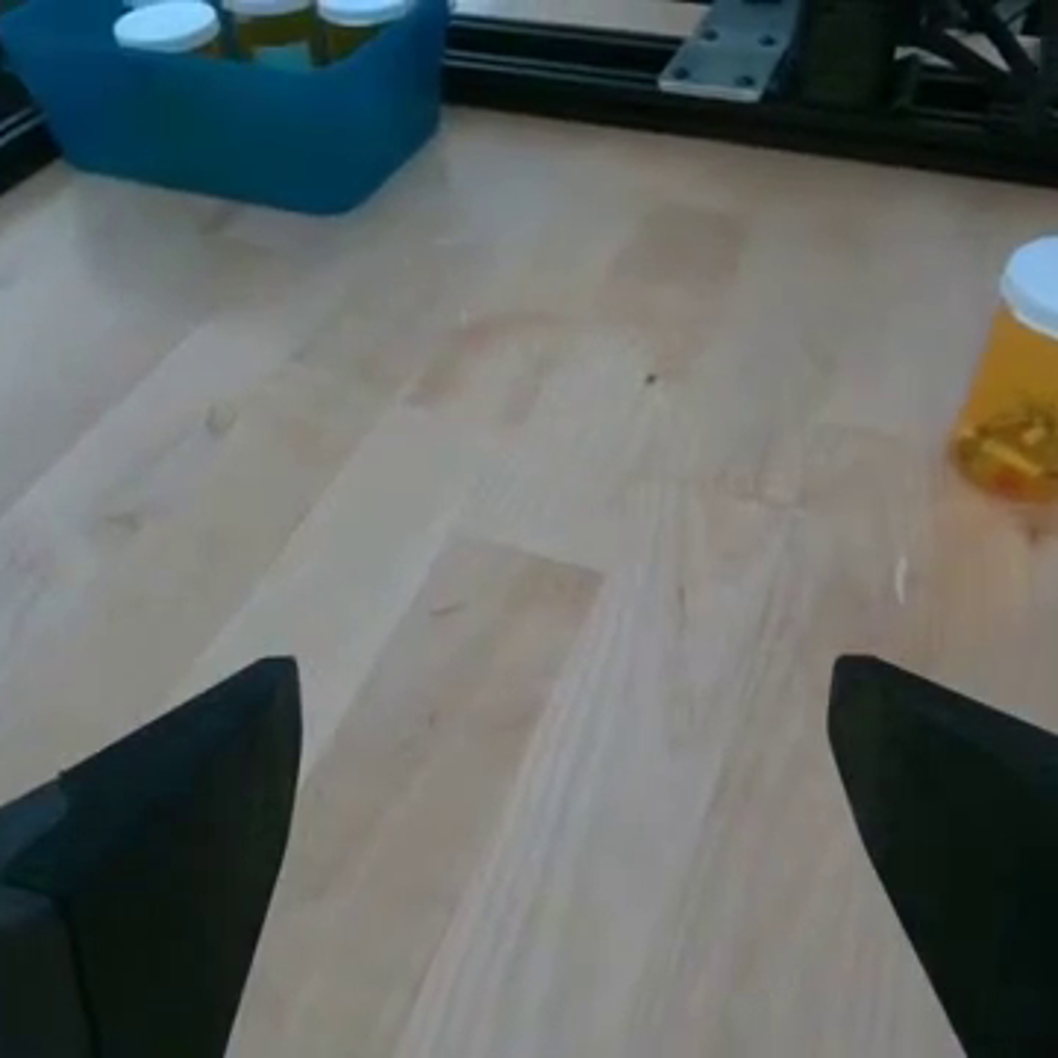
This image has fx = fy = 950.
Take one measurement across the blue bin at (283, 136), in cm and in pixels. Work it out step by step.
Real size ≈ 18.7 cm
Edge pixels: (42, 107), (439, 107)
Size in the image = 439 - 42 = 397 px
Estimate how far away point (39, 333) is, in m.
0.376
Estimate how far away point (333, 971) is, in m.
0.205
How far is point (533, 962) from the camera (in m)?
0.204
